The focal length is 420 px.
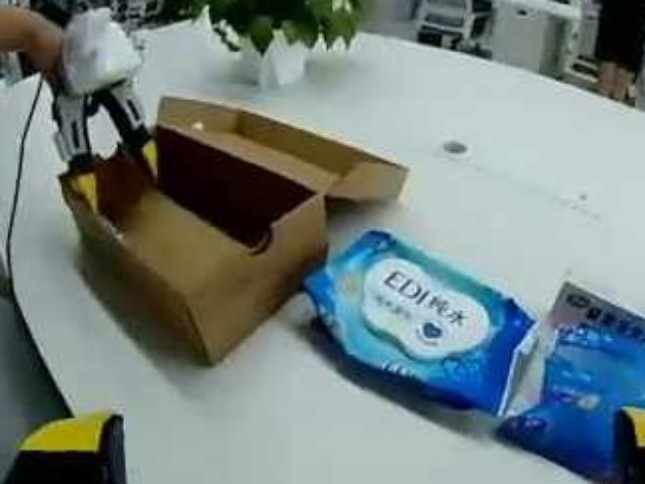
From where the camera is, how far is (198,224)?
483mm

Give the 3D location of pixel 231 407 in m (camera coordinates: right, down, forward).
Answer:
(-0.073, 0.128, 0.305)

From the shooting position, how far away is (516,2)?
2.49 m

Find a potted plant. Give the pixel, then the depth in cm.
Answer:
[269,4], 70.9 cm

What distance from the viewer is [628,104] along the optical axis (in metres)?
2.17

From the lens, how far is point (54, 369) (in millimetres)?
328

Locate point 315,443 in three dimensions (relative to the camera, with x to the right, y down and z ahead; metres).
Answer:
(-0.008, 0.146, 0.280)

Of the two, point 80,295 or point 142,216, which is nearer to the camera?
point 80,295

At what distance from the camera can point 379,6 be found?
454.2 cm

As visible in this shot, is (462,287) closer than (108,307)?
Yes

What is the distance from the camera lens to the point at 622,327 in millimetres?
276

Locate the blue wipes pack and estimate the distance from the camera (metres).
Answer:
(415, 315), 0.322 metres

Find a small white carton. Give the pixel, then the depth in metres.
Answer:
[614, 309], 0.278 metres

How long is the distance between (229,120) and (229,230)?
0.744 ft

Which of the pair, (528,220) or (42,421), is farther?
(528,220)

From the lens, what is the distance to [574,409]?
23.2 cm

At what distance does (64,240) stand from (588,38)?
3.17 meters

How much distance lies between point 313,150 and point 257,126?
4.46 inches

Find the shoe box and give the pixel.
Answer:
(215, 234)

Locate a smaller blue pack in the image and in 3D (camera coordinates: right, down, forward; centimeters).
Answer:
(588, 393), at (17.8, 10.6, 23.1)

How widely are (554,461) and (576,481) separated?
0.081ft

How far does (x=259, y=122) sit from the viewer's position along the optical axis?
608mm
